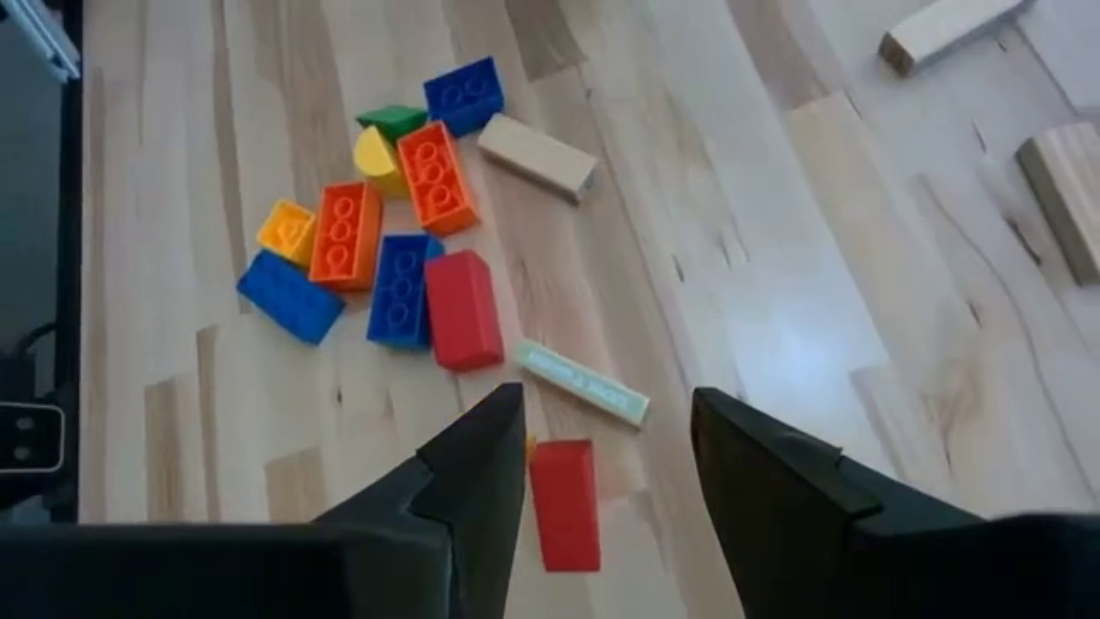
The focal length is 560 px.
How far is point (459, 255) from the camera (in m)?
0.308
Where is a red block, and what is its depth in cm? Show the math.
Pixel: (468, 344)
Edge pixels: (451, 254), (472, 369)
Apparent size = √((472 − 451)² + (369 − 254)²) = 117 px
True size ≈ 6.4 cm
Depth = focal length × true size ÷ apparent size = 560 × 6.4 ÷ 117 = 30.6 cm
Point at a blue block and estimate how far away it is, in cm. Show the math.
Pixel: (293, 300)
Edge pixels: (248, 269), (331, 325)
Apparent size = √((331 − 248)² + (325 − 269)²) = 100 px
True size ≈ 6.5 cm
Depth = focal length × true size ÷ apparent size = 560 × 6.5 ÷ 100 = 36.4 cm
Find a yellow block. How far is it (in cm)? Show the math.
Pixel: (375, 157)
Edge pixels: (360, 137), (403, 197)
Apparent size = √((403 − 360)² + (197 − 137)²) = 74 px
True size ≈ 4.4 cm
Depth = focal length × true size ÷ apparent size = 560 × 4.4 ÷ 74 = 33.3 cm
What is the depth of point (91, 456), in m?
0.368
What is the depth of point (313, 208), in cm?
37.7
